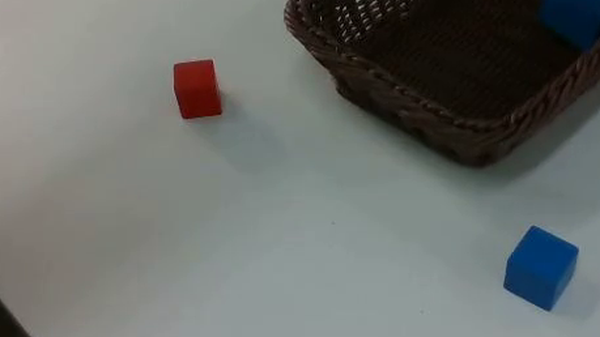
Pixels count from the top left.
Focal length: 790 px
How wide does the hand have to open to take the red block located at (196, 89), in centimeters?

Best guess: 3.1 centimeters.

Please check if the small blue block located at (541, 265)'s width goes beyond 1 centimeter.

yes

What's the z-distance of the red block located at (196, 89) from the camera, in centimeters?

57.2 centimeters.

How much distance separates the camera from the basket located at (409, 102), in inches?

19.4 inches.

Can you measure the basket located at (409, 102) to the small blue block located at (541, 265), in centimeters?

I'd say 12.8 centimeters.

